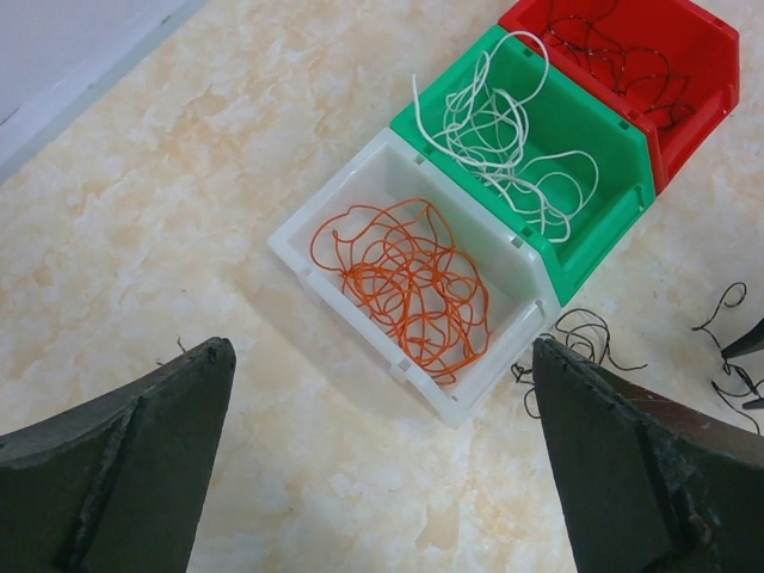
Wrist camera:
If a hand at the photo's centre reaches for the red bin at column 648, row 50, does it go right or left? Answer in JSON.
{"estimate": "right"}
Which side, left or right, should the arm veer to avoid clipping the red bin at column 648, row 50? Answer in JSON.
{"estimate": "left"}
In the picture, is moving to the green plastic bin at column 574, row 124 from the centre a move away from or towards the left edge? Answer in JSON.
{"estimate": "away from"}
